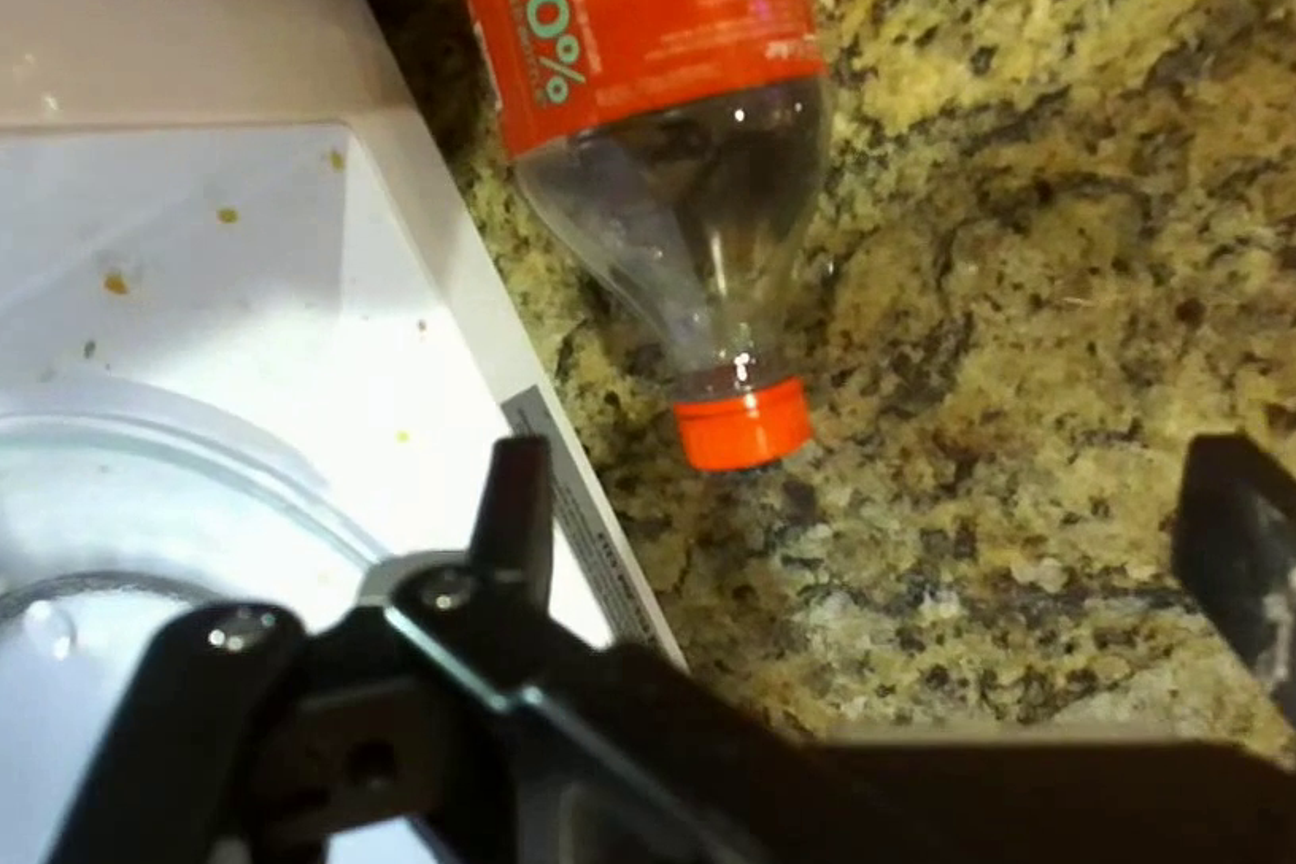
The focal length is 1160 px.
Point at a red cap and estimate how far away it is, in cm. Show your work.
Pixel: (744, 429)
Endpoints: (681, 442), (807, 415)
Span in pixels = √((807 - 681)² + (442 - 415)²) = 129 px
Actual span ≈ 2.9 cm
Distance from the camera = focal length · actual span / span in pixels = 1160 · 2.9 / 129 = 26.1 cm
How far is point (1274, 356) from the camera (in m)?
0.263
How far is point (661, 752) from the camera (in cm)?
8.6
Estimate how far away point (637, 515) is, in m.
0.321
